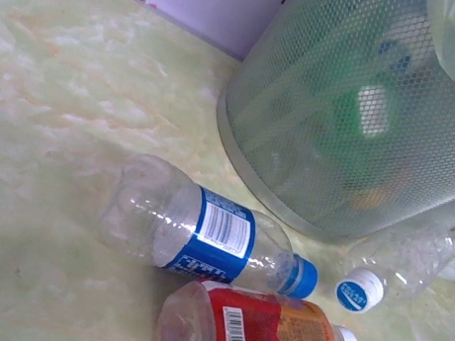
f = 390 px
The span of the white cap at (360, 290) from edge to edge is 0.034 m.
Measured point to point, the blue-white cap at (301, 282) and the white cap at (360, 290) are 0.057 m apart.
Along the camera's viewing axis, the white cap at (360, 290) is 0.292 m out.
